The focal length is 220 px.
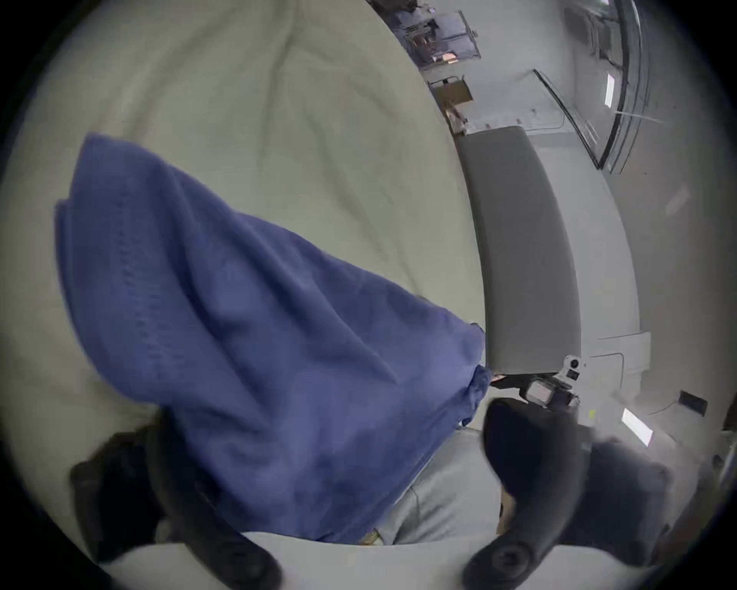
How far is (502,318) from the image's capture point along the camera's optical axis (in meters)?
0.904

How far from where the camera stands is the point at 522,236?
88.8cm

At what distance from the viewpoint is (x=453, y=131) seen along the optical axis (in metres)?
3.421

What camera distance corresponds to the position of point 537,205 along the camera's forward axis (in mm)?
843

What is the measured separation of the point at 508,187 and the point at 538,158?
0.305 metres

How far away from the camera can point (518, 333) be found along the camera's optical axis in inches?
33.48

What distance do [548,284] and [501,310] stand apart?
10.72 inches

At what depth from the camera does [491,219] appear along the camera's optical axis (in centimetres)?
98.6

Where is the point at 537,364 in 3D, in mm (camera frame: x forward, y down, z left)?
(772, 315, -771)

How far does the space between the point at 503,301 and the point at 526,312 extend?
0.415 feet

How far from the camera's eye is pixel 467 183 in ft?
3.526

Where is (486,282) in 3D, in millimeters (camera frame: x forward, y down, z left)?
(968, -62, -576)

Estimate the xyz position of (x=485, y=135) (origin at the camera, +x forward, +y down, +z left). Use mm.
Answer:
(1027, -1033, -749)

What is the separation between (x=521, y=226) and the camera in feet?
2.932

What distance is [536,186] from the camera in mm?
846

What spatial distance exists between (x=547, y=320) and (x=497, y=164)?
2.951ft

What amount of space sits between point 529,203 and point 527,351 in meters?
0.745
